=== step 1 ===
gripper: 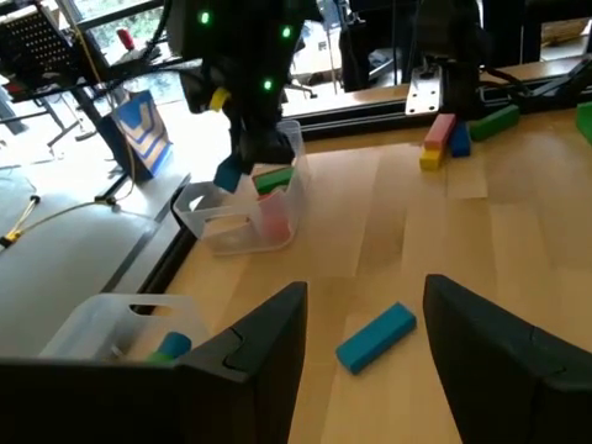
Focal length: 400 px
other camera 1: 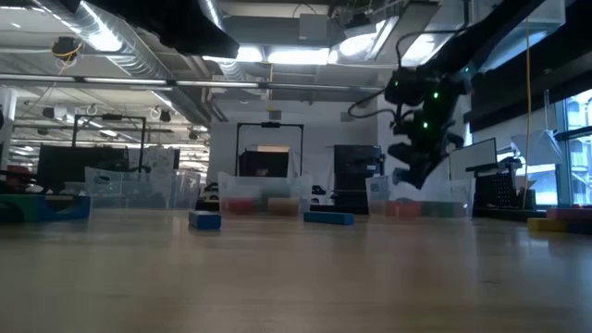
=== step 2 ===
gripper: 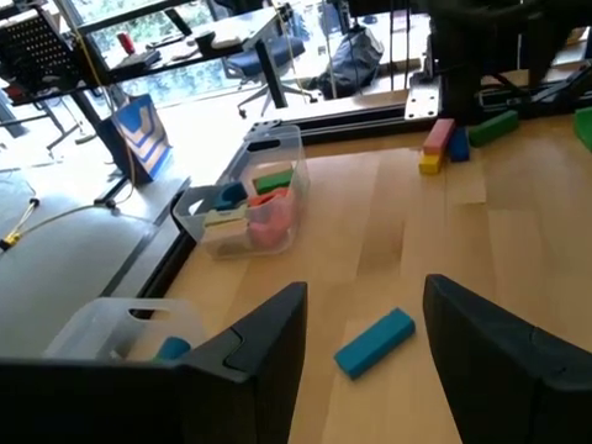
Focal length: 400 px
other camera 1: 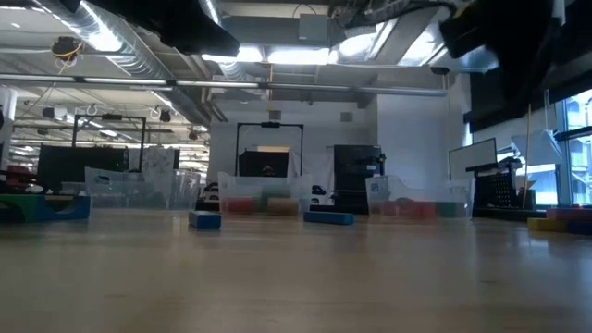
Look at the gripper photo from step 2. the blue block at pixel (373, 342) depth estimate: 353 mm
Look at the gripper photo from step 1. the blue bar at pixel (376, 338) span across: 27 mm
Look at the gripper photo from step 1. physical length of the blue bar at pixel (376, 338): 77 mm
